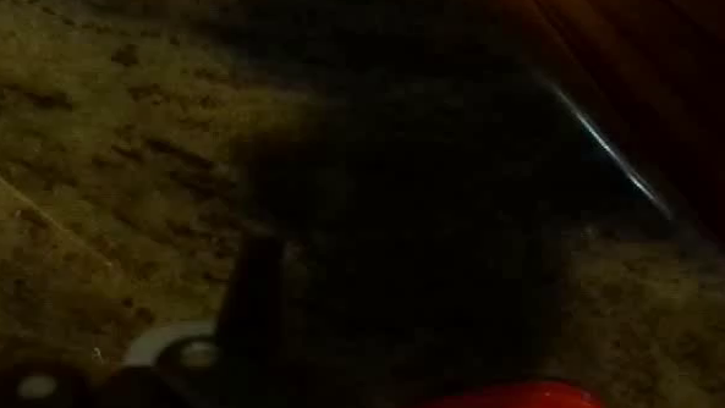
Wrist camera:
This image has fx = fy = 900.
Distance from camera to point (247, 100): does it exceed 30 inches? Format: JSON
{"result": false}
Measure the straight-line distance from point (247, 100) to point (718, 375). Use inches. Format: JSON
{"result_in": 11.6}
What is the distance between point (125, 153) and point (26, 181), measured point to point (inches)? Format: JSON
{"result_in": 1.9}
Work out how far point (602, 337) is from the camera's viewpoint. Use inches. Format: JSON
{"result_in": 18.5}
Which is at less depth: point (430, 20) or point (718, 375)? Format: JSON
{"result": "point (430, 20)"}
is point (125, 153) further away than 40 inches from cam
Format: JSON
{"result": false}
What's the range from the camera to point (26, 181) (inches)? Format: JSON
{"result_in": 16.0}
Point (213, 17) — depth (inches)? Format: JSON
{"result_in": 14.7}
